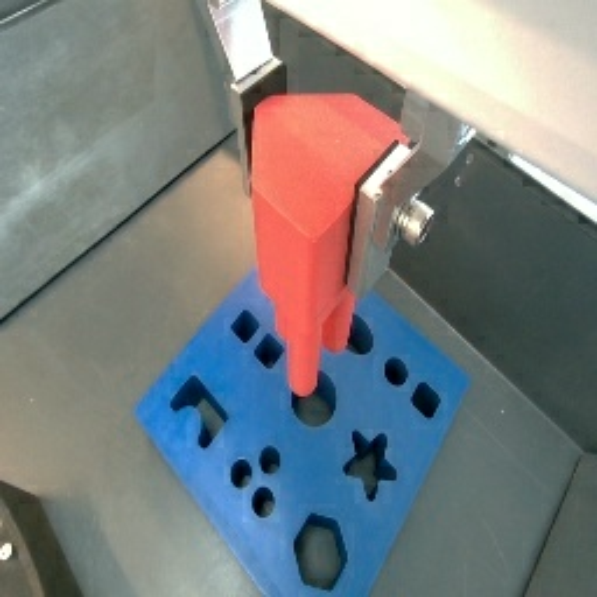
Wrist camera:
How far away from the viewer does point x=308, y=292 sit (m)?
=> 0.122
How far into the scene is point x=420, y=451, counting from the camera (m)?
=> 0.322
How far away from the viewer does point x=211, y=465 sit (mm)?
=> 318
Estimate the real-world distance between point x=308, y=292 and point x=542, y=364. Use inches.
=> 13.8
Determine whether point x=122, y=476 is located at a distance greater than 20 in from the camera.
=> nope
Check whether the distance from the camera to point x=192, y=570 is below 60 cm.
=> yep
